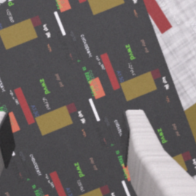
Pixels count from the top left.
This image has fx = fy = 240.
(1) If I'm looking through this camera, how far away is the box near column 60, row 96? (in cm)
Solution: 20.2 cm
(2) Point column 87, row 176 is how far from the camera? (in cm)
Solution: 21.2 cm
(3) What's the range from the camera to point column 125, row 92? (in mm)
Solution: 208 mm
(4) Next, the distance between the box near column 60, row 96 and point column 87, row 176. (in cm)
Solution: 7.5 cm
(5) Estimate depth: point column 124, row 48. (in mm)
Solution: 204 mm
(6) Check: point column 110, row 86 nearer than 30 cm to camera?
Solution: Yes
